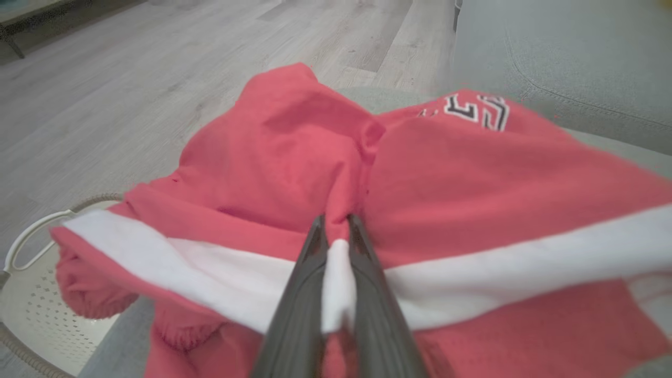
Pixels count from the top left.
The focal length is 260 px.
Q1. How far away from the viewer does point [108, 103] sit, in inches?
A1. Approx. 33.4 in.

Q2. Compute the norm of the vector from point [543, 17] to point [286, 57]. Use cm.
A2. Approx. 89.6 cm.

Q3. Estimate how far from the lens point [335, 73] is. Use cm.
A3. Approx. 100.6 cm.

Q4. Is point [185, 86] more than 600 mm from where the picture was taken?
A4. Yep.

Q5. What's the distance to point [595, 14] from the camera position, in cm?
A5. Approx. 46.7 cm.

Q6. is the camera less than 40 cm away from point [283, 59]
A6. Nope.

